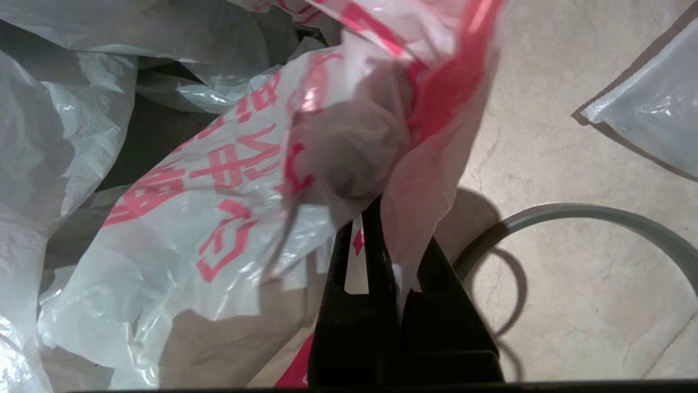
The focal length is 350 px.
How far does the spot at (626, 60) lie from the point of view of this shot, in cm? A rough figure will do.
33 cm from the camera.
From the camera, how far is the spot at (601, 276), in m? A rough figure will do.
It's about 0.34 m away.
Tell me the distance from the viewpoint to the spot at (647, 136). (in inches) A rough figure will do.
Around 12 in.
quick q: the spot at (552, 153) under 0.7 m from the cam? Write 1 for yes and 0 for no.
1
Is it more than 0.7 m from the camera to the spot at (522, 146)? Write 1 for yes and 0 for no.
0
